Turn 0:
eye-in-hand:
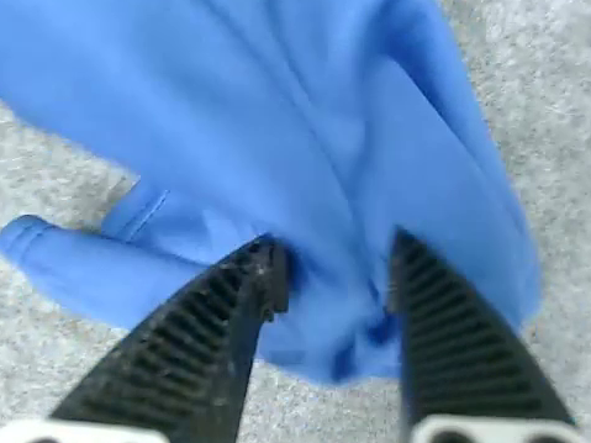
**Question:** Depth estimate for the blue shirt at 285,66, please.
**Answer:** 15.2 cm.

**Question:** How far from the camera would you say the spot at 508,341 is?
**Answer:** 9.7 cm.

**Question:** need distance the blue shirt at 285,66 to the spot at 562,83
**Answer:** 8.6 cm.

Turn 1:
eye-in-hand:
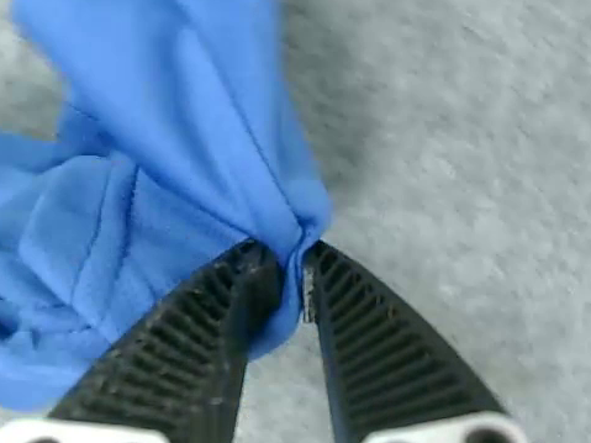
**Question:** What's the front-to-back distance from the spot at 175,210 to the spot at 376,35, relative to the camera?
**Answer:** 4.5 cm.

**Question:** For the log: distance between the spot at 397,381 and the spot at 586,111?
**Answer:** 18.6 cm.

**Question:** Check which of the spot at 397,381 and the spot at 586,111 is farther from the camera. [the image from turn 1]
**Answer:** The spot at 586,111.

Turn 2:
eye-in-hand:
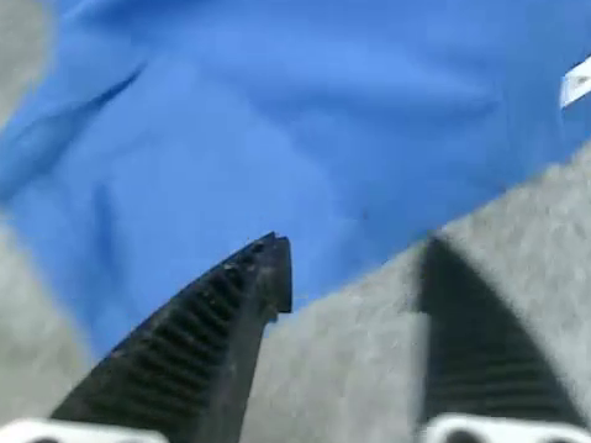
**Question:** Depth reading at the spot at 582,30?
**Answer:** 20.8 cm.

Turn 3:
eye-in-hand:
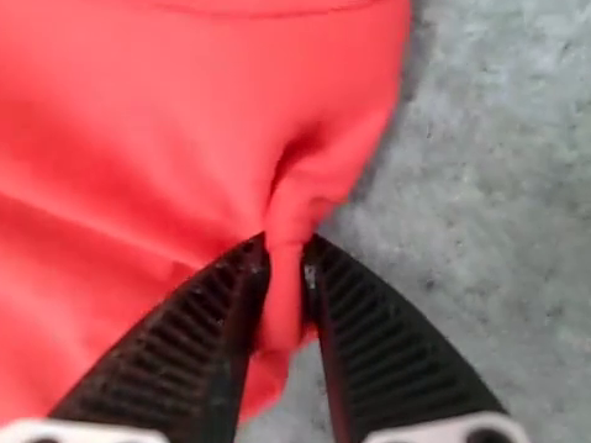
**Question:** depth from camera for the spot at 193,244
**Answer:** 12.8 cm.

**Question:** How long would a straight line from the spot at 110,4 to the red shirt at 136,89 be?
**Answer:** 1.6 cm.

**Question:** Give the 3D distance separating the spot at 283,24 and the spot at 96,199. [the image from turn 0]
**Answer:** 9.5 cm.

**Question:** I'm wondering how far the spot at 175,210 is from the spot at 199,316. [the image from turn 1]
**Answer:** 6.5 cm.

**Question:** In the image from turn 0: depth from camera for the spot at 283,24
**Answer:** 15.0 cm.

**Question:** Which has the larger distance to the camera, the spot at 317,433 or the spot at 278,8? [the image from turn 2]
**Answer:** The spot at 317,433.

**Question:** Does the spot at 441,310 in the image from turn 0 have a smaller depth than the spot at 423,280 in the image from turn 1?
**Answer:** Yes.

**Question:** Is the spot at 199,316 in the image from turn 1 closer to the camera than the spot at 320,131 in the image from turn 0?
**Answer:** Yes.

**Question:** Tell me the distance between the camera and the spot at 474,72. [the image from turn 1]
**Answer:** 21.9 cm.

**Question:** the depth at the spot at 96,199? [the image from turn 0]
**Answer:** 20.0 cm.

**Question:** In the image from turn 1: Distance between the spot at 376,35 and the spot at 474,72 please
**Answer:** 4.2 cm.

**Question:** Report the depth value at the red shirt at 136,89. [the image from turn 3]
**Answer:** 11.1 cm.

